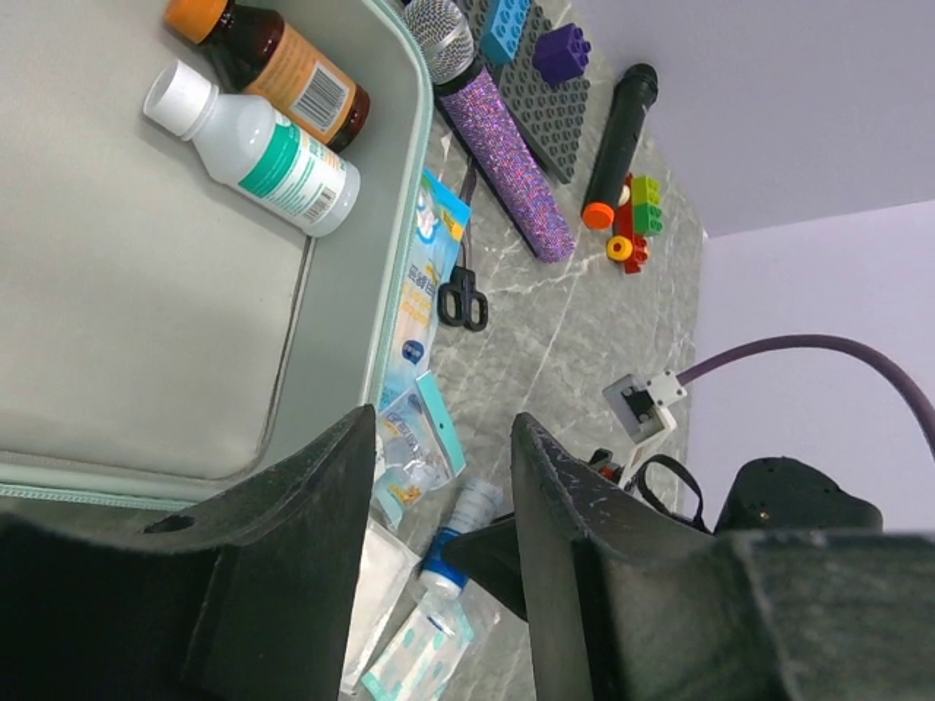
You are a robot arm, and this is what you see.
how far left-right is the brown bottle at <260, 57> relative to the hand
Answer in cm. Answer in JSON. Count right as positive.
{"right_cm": -9.5}
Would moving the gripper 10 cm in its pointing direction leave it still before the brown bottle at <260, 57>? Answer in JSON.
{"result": true}
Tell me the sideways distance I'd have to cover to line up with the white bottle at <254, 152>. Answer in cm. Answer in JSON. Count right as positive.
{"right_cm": -9.5}
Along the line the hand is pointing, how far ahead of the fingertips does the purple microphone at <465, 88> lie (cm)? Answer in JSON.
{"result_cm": 33.1}
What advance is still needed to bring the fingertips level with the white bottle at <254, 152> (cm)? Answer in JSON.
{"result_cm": 16.0}
